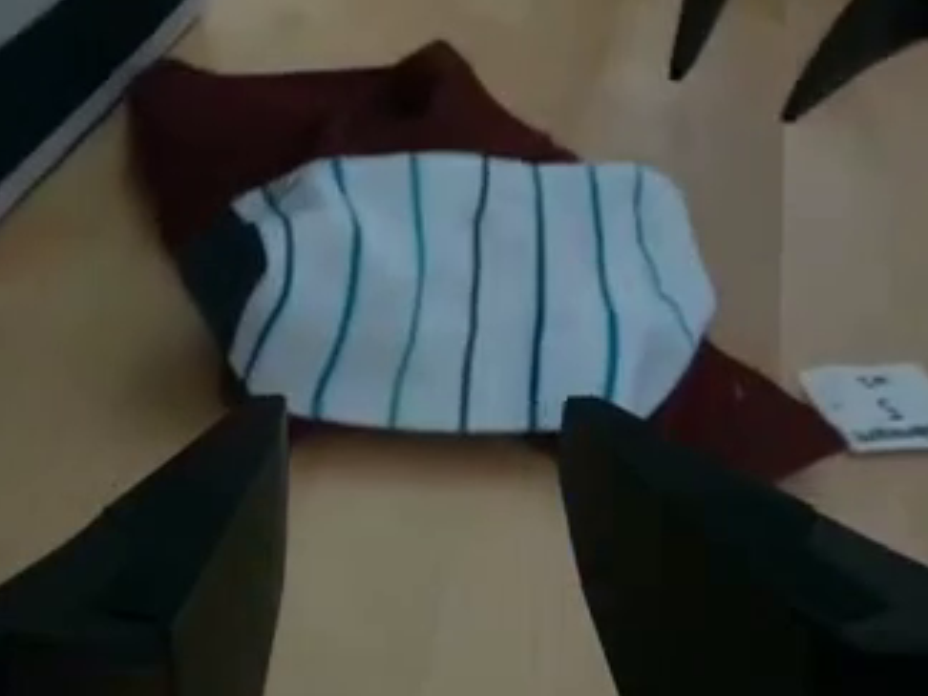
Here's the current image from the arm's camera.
The distance from the gripper fingertips to the maroon garment @ (x=368, y=121) is what? Tell me briefly.
approx 22.7 cm
How far must I translate sideways so my jaws align with the teal-striped white sock @ (x=459, y=296)? Tell me briefly.
About 2.0 cm right, I think.
Teleop check — nudging the hand 9 cm forward, would it still be short of the teal-striped white sock @ (x=459, y=296)? True or false?
True
